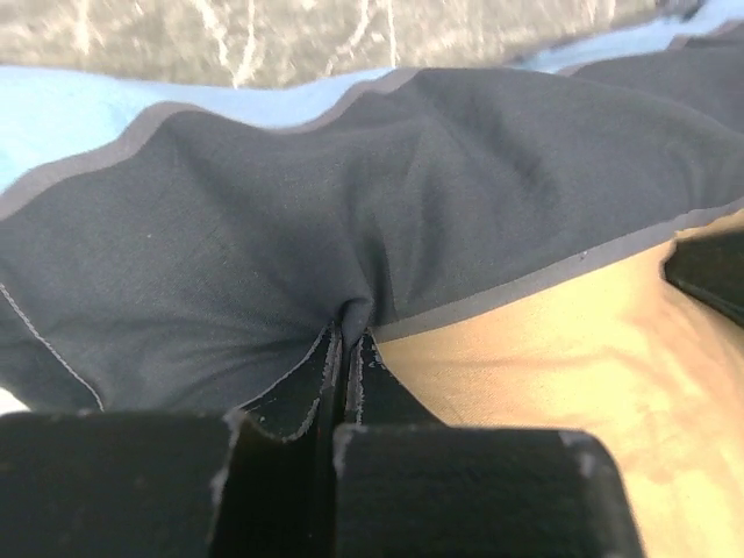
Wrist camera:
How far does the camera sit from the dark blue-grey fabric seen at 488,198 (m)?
Around 0.171 m
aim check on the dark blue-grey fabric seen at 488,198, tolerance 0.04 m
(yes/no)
No
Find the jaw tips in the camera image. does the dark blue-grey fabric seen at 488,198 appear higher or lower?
Higher
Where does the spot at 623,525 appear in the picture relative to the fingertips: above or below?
Below
